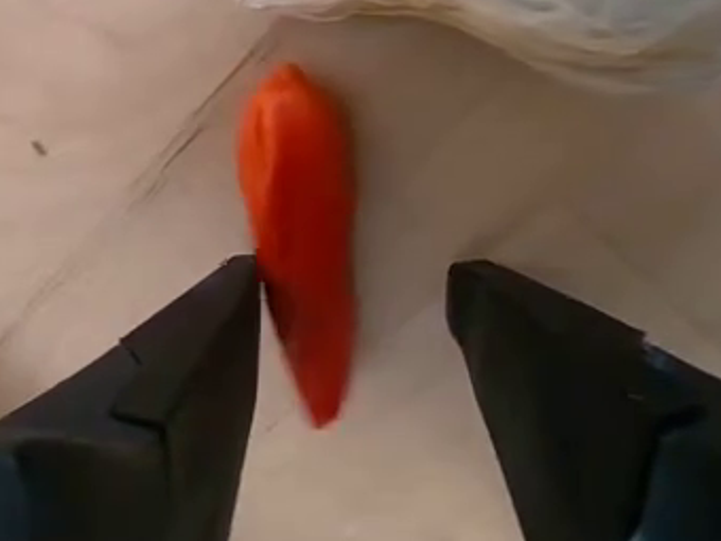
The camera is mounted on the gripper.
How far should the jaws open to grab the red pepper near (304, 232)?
1.5 cm
